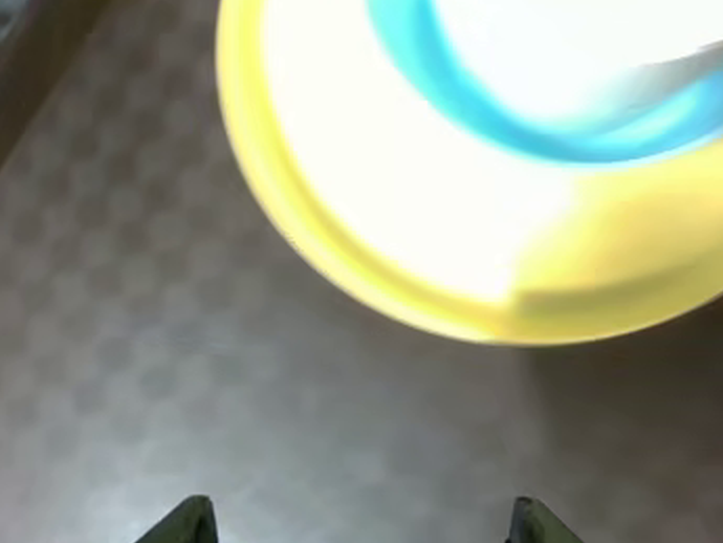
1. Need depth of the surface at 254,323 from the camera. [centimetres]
About 21.9 centimetres.
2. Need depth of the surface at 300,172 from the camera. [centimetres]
About 21.8 centimetres.
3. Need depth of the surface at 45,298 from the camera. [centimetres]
About 22.9 centimetres.
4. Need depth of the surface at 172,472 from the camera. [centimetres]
About 21.7 centimetres.
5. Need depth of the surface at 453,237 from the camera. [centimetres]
About 21.0 centimetres.
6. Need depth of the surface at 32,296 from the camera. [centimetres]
About 23.0 centimetres.
